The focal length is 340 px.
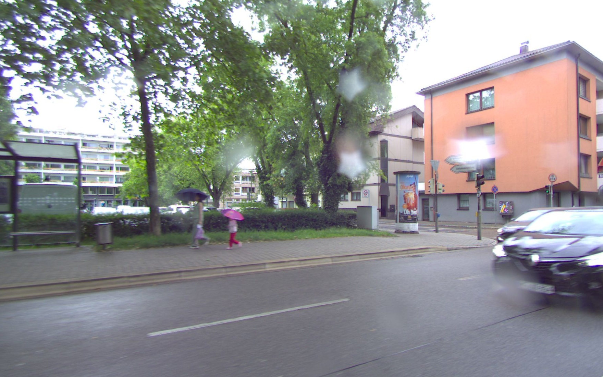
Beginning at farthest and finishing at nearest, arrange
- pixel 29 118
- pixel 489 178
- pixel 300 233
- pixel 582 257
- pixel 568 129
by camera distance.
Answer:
pixel 489 178 → pixel 568 129 → pixel 300 233 → pixel 29 118 → pixel 582 257

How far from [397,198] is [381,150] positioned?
2472 centimetres

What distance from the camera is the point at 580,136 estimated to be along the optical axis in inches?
976

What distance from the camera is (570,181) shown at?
2355 centimetres

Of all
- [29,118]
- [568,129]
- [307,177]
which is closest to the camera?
[29,118]

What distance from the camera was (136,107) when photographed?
44.1 feet

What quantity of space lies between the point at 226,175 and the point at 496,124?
2999cm

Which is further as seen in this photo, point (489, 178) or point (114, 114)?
point (489, 178)

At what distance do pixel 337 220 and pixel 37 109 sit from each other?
13.1 m

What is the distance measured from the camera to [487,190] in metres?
27.8

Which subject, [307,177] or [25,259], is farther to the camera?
[307,177]

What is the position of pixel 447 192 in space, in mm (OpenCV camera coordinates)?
(13145, 335, 30294)

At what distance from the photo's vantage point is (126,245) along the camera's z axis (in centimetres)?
978

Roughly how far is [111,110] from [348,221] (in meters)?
12.4

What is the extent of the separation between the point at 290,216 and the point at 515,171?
19289mm

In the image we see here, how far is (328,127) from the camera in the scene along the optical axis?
16.8 meters

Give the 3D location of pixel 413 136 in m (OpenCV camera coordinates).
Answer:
(13.72, -6.10, 41.46)

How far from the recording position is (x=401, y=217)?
1800 cm

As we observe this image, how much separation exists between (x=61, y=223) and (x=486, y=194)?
28592 mm

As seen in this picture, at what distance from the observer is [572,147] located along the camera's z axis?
78.3ft

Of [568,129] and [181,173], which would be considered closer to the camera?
[568,129]

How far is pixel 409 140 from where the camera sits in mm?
40850

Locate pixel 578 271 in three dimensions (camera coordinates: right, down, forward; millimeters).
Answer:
(4112, 1188, 4998)
